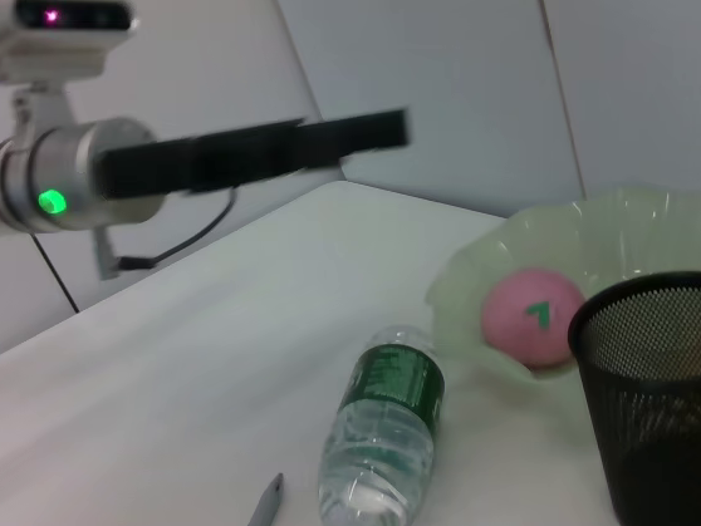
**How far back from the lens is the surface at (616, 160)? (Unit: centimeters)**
57.8 centimeters

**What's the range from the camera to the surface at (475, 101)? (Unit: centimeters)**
68.6 centimeters

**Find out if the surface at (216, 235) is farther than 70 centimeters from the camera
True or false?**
true

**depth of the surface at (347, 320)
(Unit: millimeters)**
643 millimeters

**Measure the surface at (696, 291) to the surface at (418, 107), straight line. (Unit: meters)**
0.454 meters

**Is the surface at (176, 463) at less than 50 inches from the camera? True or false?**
true

